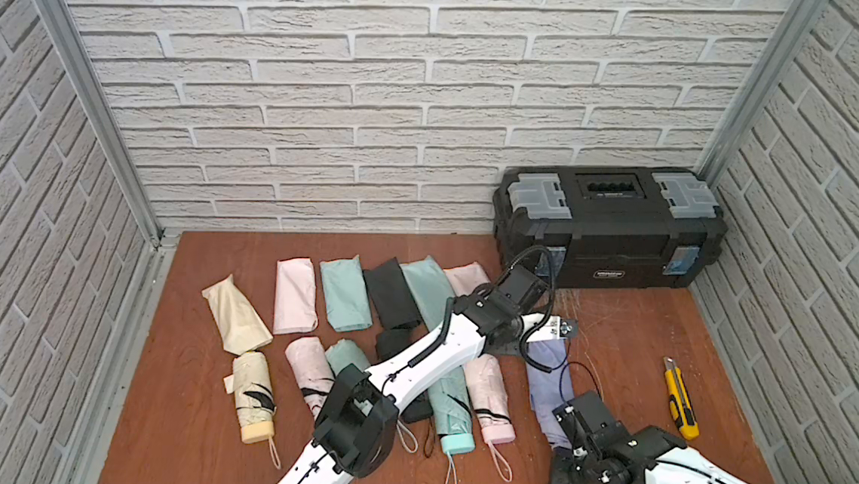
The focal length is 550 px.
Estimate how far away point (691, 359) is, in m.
1.037
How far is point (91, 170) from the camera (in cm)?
101.7
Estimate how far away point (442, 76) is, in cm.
99.1
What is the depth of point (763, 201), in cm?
97.9
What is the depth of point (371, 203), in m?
1.207
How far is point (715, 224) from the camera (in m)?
1.021
